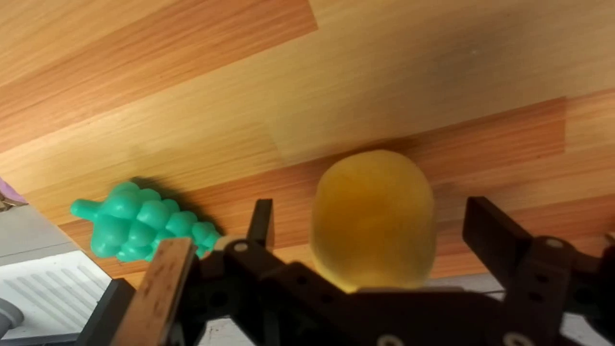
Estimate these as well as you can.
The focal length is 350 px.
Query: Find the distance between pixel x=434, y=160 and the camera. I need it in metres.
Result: 0.174 metres
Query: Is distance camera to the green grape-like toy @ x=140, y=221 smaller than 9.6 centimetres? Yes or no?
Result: no
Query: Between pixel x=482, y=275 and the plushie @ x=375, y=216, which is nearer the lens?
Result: the plushie @ x=375, y=216
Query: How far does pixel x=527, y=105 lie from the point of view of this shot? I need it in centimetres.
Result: 15.0 centimetres
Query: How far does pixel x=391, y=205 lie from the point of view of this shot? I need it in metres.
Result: 0.142 metres
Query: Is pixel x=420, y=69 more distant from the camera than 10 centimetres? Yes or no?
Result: yes
